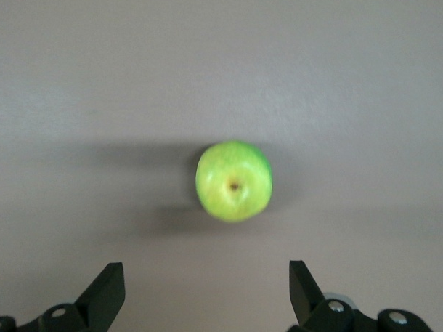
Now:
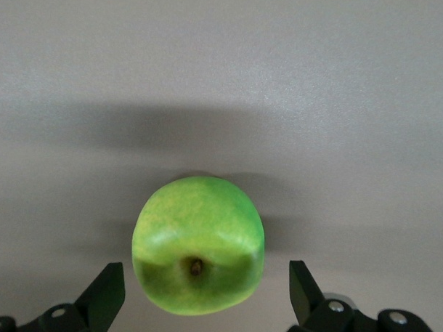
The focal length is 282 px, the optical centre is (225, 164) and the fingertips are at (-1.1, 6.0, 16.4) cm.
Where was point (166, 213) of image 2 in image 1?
[217, 156]
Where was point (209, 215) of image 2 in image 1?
[240, 154]
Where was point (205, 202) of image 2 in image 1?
[238, 149]
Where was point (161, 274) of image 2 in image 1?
[215, 189]
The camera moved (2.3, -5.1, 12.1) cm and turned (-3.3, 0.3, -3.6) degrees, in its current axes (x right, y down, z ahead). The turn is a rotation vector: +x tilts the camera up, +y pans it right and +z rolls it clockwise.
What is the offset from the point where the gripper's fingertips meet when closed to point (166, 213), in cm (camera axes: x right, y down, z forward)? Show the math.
Same point in image 1: (217, 156)
Lens distortion: small
With the camera's turn undone = (217, 156) rotated by (3.3, -0.3, 3.6) degrees = (217, 139)
Shift in y = 139 − 213 = -74 px
Pixels from centre = 139 − 164 = -25 px
Depth = (focal length × move down − pixels from centre × move ahead) ÷ shift = (282 × (-5.1) − (-25) × 12.1) ÷ (-74) = (-1438.2 − (-302.5)) ÷ (-74) = -1135.7 ÷ (-74) = 15.3 cm
Right of the camera = (x − centre x) × depth ÷ focal length = (166 − 225) × 15.3 ÷ 282 = -3.2 cm
Down from the camera = (y − centre y) × depth ÷ focal length = (213 − 164) × 15.3 ÷ 282 = 2.7 cm
From the fingertips = (right, down, depth) − fingertips = (-3.2, 2.7, 15.3) − (-1.1, 6.0, 16.4) = (-2.1, -3.3, -1.1) cm
Would closing now pinch that exact spot? no
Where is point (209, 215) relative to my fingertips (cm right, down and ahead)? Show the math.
Same point in image 1: (240, 154)
Lens distortion: small
With the camera's turn undone = (240, 154) rotated by (3.3, -0.3, 3.6) degrees = (240, 139)
Shift in y = 139 − 215 = -76 px
Pixels from centre = 139 − 164 = -25 px
Depth = (focal length × move down − pixels from centre × move ahead) ÷ shift = (282 × (-5.1) − (-25) × 12.1) ÷ (-76) = (-1438.2 − (-302.5)) ÷ (-76) = -1135.7 ÷ (-76) = 14.9 cm
Right of the camera = (x − centre x) × depth ÷ focal length = (209 − 225) × 14.9 ÷ 282 = -0.8 cm
Down from the camera = (y − centre y) × depth ÷ focal length = (215 − 164) × 14.9 ÷ 282 = 2.7 cm
From the fingertips = (right, down, depth) − fingertips = (-0.8, 2.7, 14.9) − (-1.1, 6.0, 16.4) = (0.3, -3.3, -1.5) cm
Would closing now pinch that exact spot? no
